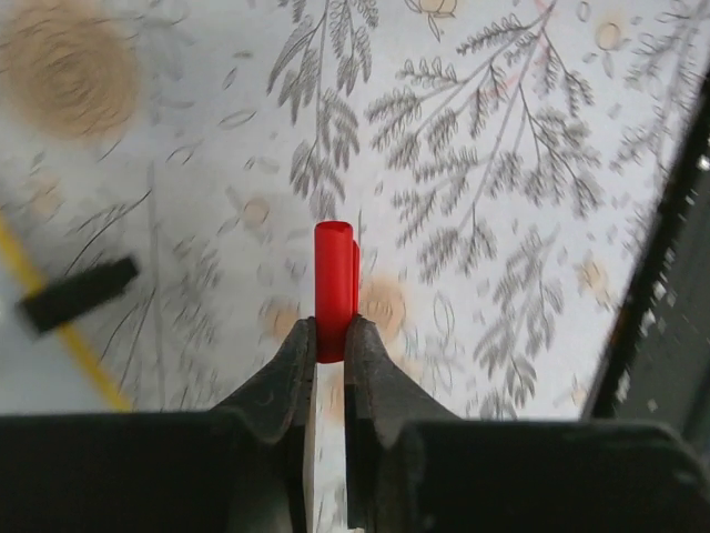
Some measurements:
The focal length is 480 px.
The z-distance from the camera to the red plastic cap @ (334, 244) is 13.0 centimeters.
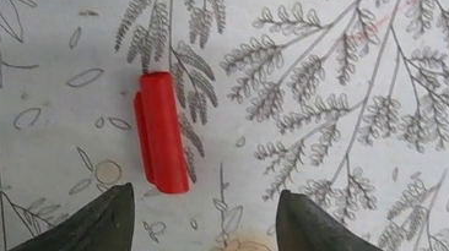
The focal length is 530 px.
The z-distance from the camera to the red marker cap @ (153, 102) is 17.6 centimeters.
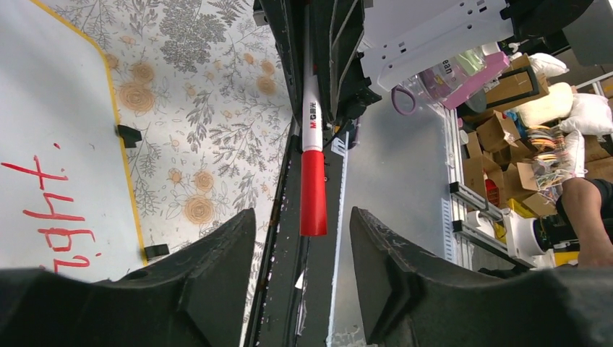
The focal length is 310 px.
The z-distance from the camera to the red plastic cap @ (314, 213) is 14.1 centimeters.
